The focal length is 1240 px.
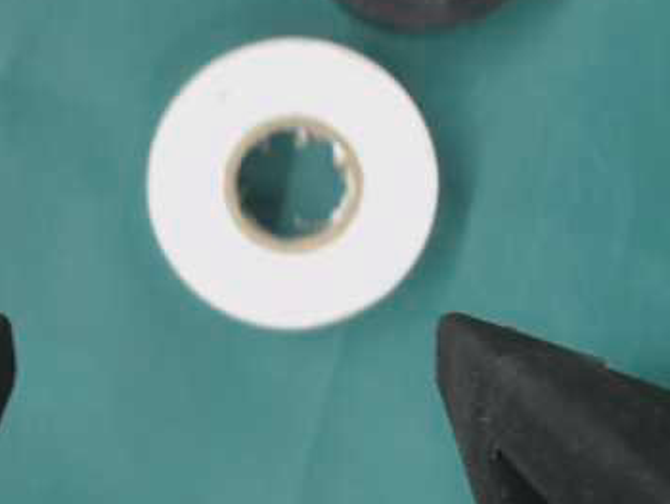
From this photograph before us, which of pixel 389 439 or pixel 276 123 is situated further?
pixel 389 439

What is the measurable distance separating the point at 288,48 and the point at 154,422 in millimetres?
109

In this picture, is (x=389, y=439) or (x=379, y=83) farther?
(x=389, y=439)

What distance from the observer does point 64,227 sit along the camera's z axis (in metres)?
0.335

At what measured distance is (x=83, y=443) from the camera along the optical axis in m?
0.342

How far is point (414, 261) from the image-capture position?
341 millimetres

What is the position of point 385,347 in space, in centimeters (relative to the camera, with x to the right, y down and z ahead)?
(1.4, 2.6, 34.4)

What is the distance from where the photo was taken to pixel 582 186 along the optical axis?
342mm

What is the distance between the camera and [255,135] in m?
0.319

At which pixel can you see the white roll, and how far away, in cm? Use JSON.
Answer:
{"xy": [293, 183], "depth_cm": 33.8}

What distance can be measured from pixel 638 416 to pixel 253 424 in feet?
0.797

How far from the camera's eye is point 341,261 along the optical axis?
324 mm

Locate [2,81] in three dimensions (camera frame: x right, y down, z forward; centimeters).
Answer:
(-8.9, -4.6, 32.9)

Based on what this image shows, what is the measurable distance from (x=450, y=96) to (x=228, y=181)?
0.065 meters

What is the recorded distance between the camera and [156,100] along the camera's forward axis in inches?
13.10

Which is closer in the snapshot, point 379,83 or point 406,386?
point 379,83

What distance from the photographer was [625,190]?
0.343m
